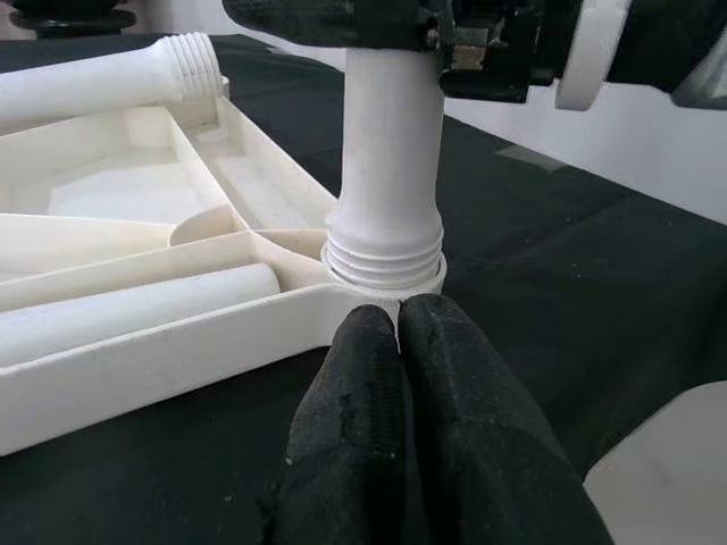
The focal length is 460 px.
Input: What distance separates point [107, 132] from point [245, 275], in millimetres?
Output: About 244 mm, straight-line.
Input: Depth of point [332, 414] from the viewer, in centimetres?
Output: Close to 6.4 cm.
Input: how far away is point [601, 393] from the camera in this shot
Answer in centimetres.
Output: Roughly 21.9 cm from the viewpoint.
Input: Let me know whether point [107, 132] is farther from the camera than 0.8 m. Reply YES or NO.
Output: NO
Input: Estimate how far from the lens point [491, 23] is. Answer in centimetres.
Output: It's roughly 12.8 cm from the lens.
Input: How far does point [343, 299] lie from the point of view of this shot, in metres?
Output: 0.195 m or so.
